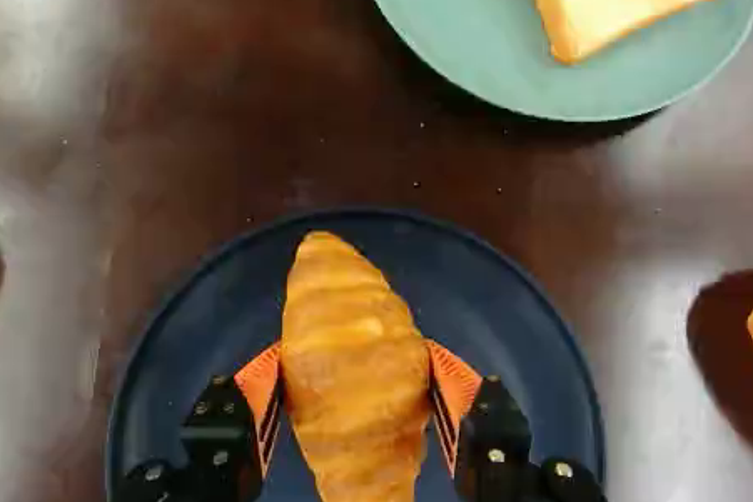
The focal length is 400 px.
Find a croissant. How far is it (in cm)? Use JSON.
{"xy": [356, 391], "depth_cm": 15.7}
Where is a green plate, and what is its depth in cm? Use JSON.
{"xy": [433, 22], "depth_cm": 23.4}
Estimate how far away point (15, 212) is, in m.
0.23
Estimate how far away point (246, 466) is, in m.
0.13
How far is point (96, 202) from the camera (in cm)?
23.0
